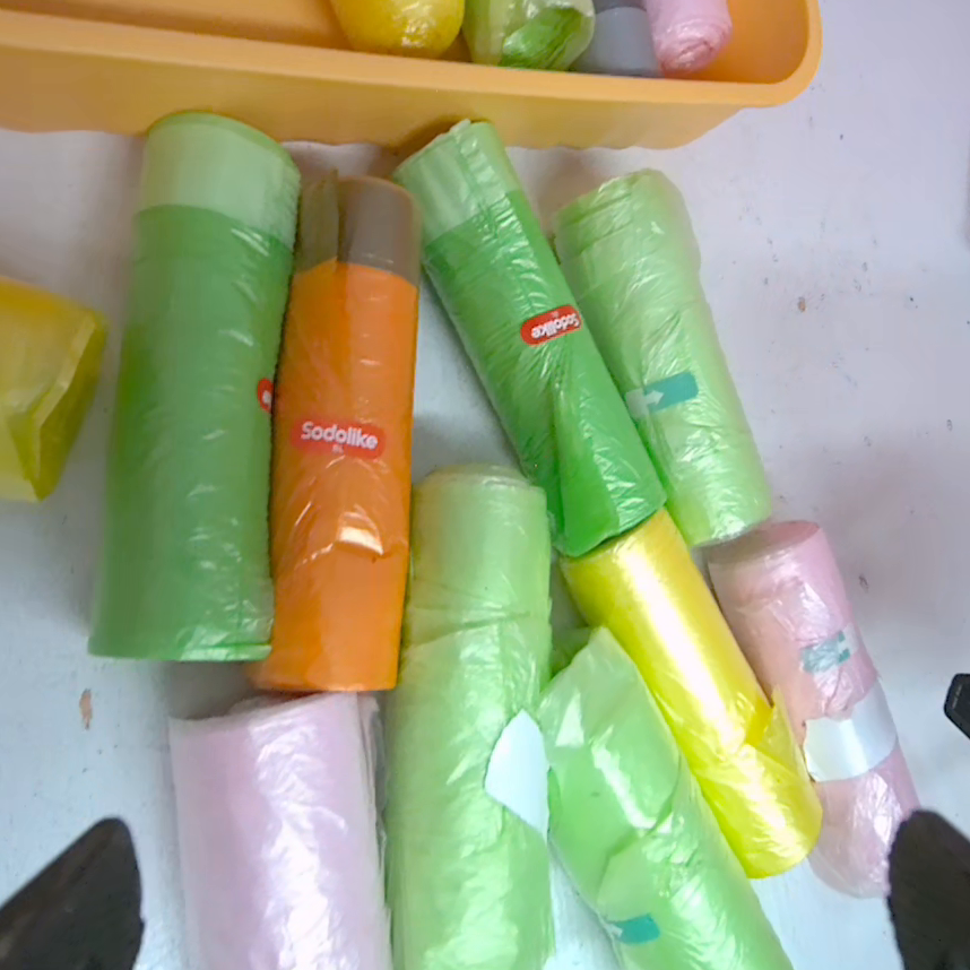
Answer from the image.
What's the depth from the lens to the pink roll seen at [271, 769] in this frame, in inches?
approx. 8 inches

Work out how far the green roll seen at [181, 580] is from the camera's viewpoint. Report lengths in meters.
approx. 0.20 meters

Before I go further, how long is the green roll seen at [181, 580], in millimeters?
approx. 145 millimeters

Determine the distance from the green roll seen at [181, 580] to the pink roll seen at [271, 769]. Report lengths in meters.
approx. 0.05 meters

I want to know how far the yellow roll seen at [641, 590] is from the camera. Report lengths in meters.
approx. 0.27 meters

